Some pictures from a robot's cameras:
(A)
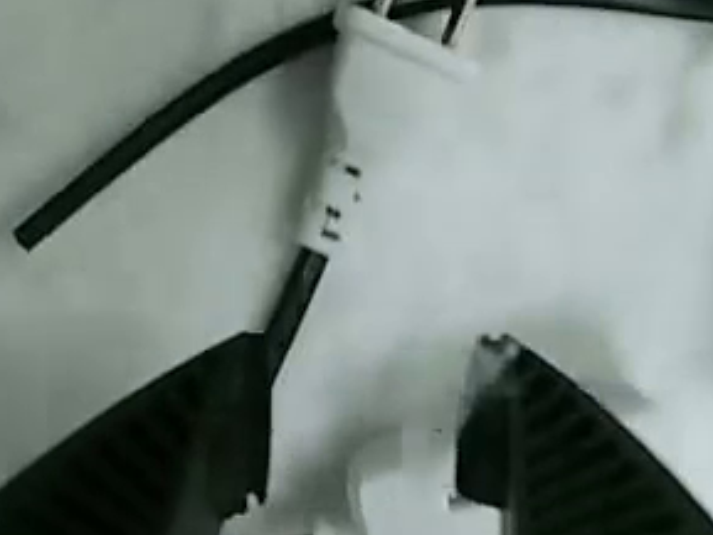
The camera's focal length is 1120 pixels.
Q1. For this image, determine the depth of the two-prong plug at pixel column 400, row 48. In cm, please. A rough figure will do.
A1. 19 cm.

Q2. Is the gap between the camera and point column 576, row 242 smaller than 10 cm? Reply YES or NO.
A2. NO.

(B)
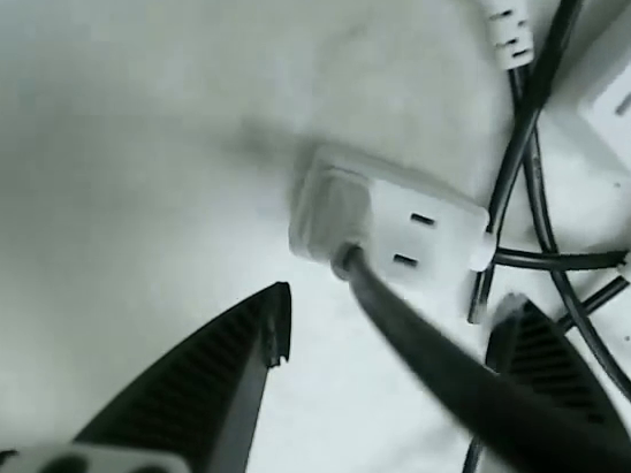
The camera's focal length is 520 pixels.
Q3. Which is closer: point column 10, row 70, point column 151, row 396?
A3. Point column 151, row 396.

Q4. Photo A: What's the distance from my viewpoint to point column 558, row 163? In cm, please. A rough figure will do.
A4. 19 cm.

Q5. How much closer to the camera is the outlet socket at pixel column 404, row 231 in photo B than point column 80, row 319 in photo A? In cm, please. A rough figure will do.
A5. 5 cm.

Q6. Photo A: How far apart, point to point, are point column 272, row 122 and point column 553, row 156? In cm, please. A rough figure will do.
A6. 5 cm.

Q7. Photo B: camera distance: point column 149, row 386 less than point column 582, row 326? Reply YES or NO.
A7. YES.

